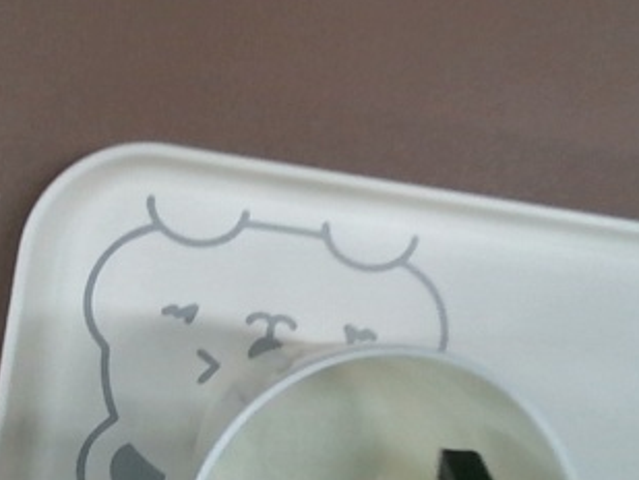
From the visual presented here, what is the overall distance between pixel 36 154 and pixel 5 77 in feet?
0.075

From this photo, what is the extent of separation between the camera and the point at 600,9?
0.250m

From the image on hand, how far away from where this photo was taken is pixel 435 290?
9.17 inches

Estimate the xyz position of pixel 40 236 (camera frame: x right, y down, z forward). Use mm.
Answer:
(-73, -1, 206)

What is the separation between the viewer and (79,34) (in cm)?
21.6

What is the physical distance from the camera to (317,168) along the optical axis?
0.230m

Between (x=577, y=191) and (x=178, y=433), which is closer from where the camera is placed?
(x=178, y=433)

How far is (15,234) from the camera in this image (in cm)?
21.2

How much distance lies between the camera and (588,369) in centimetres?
24.4

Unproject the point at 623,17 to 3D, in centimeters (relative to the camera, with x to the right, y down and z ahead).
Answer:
(9.4, -6.9, 25.1)

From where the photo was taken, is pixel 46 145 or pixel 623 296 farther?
pixel 623 296

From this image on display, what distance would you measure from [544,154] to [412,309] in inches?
2.48

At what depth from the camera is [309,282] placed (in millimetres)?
225

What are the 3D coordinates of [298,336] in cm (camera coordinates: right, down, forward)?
(-0.6, 2.6, 22.4)

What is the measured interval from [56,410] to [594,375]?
0.506 feet

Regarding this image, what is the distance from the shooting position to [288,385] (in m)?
0.218

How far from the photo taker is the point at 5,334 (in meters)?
0.212

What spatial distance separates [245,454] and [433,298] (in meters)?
0.068

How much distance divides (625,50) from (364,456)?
0.146 m

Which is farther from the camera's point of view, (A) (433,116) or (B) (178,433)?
(A) (433,116)

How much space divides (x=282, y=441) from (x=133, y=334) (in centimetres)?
5.0
